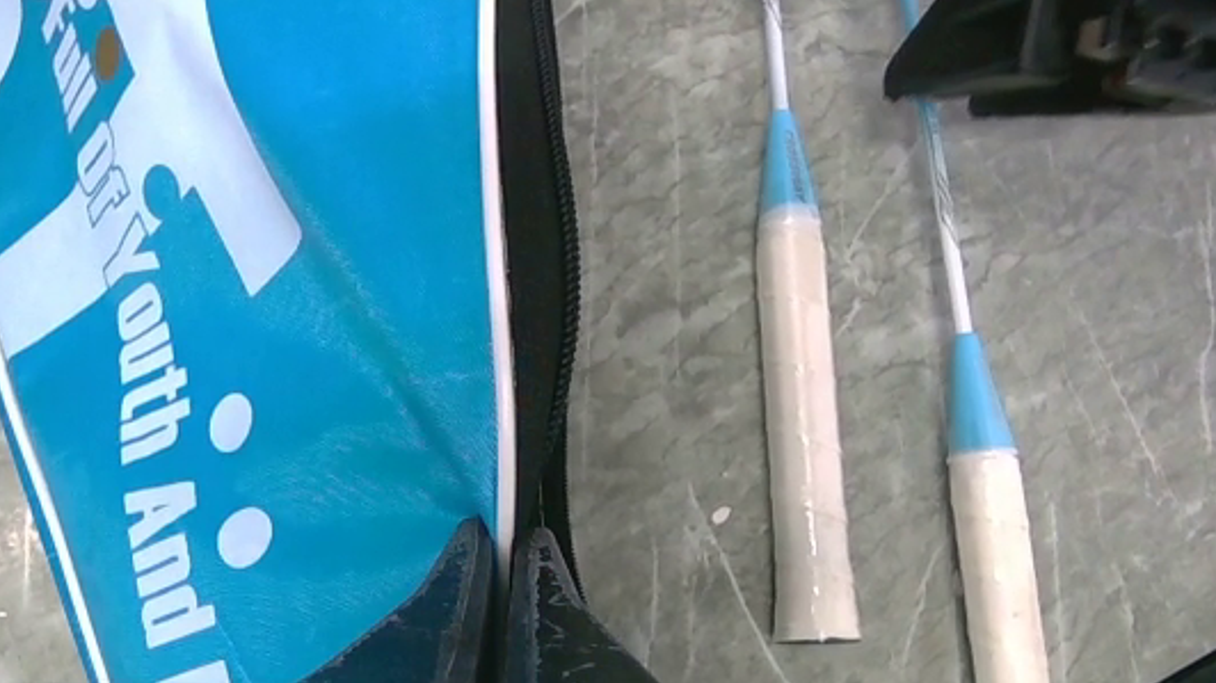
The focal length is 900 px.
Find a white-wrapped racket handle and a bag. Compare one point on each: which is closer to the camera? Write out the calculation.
White-wrapped racket handle: at (805, 448), depth ≈ 32.1 cm
Bag: at (337, 250), depth ≈ 16.9 cm
Comparison: 16.9 < 32.1
Closer: bag
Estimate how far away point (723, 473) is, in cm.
33.5
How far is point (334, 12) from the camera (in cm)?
16.9
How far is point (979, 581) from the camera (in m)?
0.337
